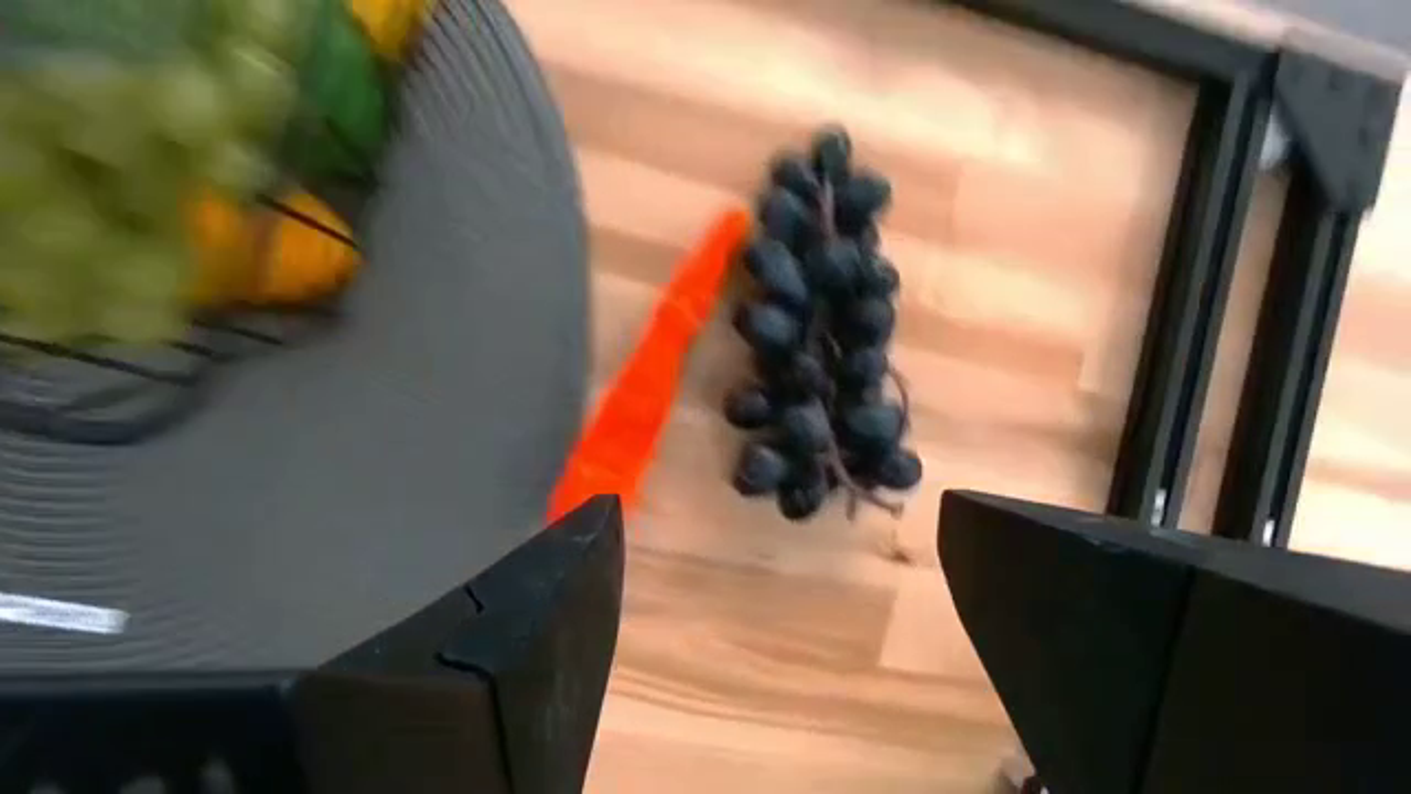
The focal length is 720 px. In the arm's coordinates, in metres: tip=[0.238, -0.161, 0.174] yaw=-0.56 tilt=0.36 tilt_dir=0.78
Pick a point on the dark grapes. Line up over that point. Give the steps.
Dark grapes: at (821, 331)
Where the gripper would land: (708, 441)
Error right in the image ≈ 0.038 m
Error up in the image ≈ 0.043 m
Image right, in the arm's axes = (cos(yaw), sin(yaw)) = (cos(-0.56), sin(-0.56)) = (0.847, -0.531)
Image up, in the arm's axes = (-sin(yaw), cos(yaw)) = (0.531, 0.847)
Move = error right × image right + error up × image up = 0.038 × (0.847, -0.531) + 0.043 × (0.531, 0.847) = (0.055, 0.016) m
New position = tip + move = (0.238, -0.161) + (0.055, 0.016) = (0.293, -0.145) m
Distance to move = √(0.055² + 0.016²) = 0.057 m
Lined up already (within 0.02 m)? 0.057 ≥ 0.02, so no
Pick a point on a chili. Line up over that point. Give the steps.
Chili: at (651, 387)
Where the gripper would land: (708, 441)
Error right in the image ≈ -0.023 m
Error up in the image ≈ 0.022 m
Image right, in the arm's axes = (cos(yaw), sin(yaw)) = (cos(-0.56), sin(-0.56)) = (0.847, -0.531)
Image up, in the arm's axes = (-sin(yaw), cos(yaw)) = (0.531, 0.847)
Move = error right × image right + error up × image up = -0.023 × (0.847, -0.531) + 0.022 × (0.531, 0.847) = (-0.008, 0.031) m
New position = tip + move = (0.238, -0.161) + (-0.008, 0.031) = (0.230, -0.130) m
Distance to move = √((-0.008)² + 0.031²) = 0.032 m
Lined up already (within 0.02 m)? 0.032 ≥ 0.02, so no
